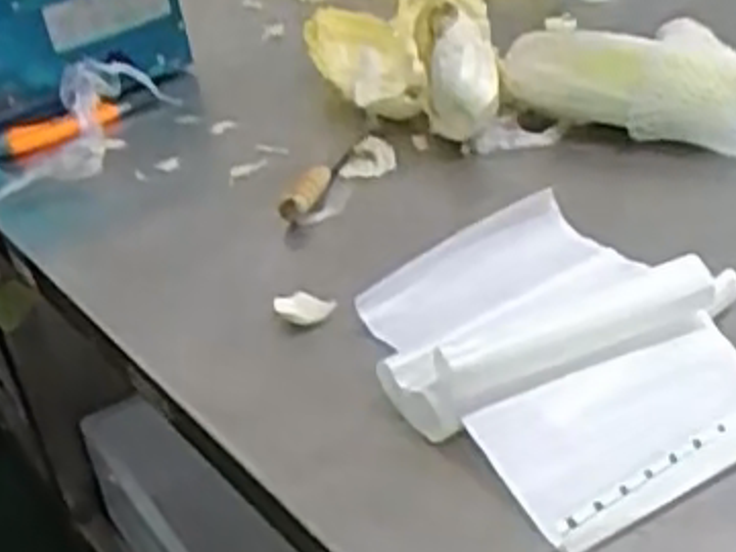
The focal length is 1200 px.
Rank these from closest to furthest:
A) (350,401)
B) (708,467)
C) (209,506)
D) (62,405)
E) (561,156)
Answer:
(708,467)
(350,401)
(561,156)
(209,506)
(62,405)

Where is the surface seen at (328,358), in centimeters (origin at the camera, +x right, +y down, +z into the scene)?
(-3.3, 6.9, 100.2)

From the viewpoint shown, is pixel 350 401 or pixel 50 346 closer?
pixel 350 401

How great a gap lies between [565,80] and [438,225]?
25.7cm

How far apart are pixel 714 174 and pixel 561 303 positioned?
1.083ft

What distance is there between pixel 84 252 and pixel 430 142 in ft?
1.243

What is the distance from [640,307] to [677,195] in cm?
29.7

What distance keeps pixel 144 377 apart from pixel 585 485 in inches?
15.99

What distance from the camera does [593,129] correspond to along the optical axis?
46.89 inches

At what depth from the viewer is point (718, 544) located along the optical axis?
28.85 inches

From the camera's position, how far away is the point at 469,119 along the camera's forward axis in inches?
48.51

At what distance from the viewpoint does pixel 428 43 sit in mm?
1355

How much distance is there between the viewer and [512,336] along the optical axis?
33.21 inches

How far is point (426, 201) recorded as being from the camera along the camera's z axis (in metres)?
1.167

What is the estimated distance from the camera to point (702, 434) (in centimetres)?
77.2

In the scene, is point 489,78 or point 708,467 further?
point 489,78

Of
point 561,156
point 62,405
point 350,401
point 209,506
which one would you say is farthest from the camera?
point 62,405

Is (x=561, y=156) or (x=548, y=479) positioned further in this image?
(x=561, y=156)

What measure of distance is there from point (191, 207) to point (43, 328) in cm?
44.5

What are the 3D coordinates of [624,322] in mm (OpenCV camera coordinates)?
(182, 33, 841)

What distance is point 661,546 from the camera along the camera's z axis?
73.3cm

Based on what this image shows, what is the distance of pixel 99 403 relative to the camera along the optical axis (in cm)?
162.2

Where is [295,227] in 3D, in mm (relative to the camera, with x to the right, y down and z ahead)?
(-71, -47, 1173)
